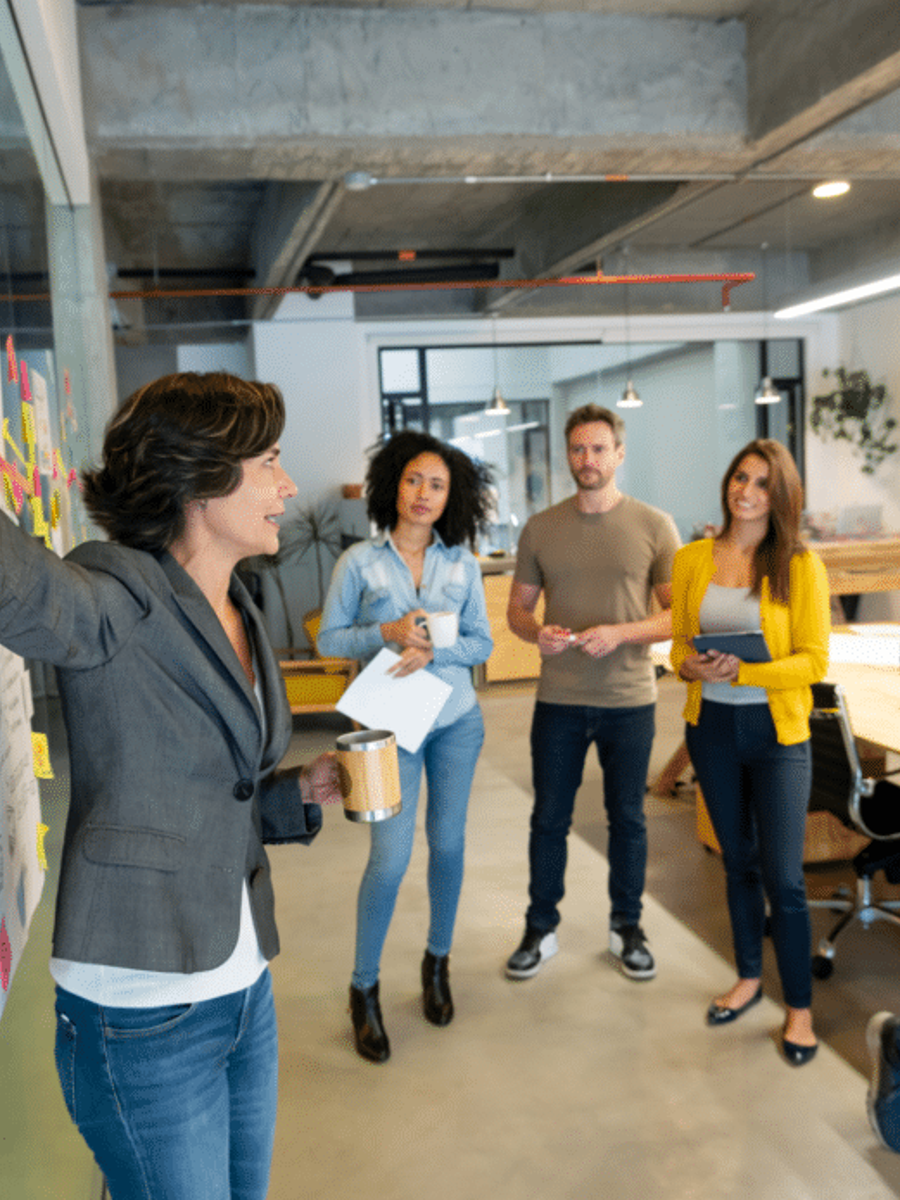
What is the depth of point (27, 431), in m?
1.73
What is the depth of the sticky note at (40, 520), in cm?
178.1
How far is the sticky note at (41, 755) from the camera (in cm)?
154.1
